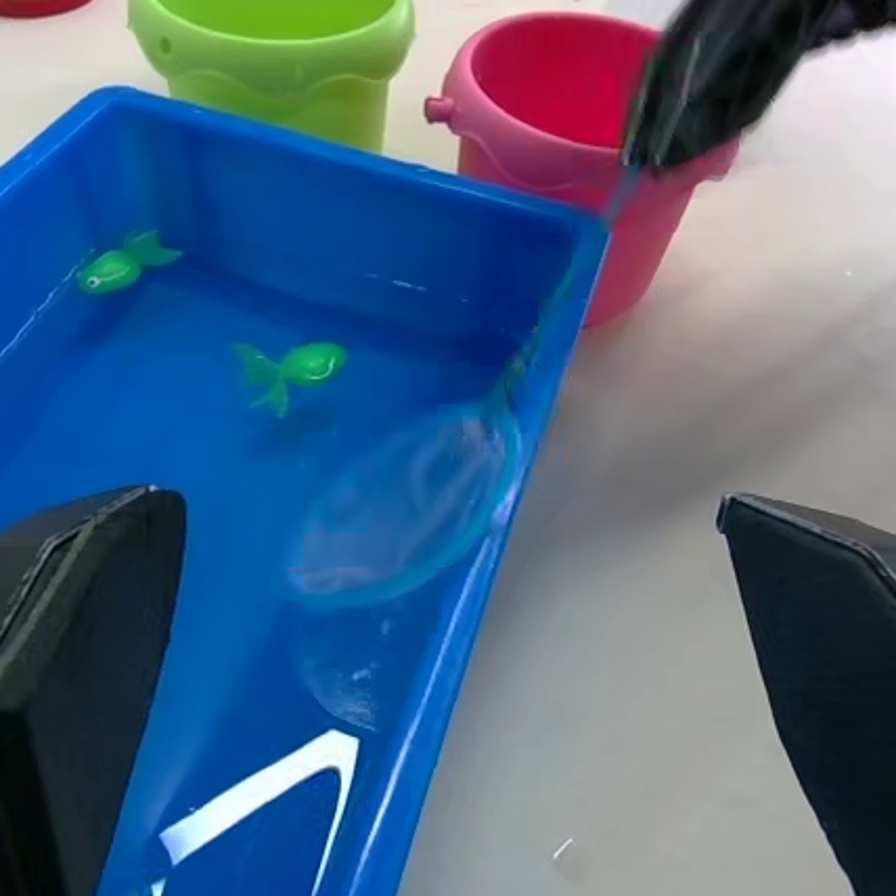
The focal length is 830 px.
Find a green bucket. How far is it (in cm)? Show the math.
Location: (296, 47)
Edges: (147, 57), (402, 57)
Size in the image = 402 − 147 = 255 px
Physical size ≈ 10.2 cm
Distance from the camera = focal length × physical size ÷ size in the image = 830 × 10.2 ÷ 255 = 33.2 cm
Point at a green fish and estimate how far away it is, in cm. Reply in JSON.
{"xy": [114, 269], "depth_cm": 31.0}
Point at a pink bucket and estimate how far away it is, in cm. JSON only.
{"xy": [536, 91], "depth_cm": 35.1}
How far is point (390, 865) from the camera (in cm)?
15.6
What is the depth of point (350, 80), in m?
0.330
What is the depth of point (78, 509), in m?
0.081
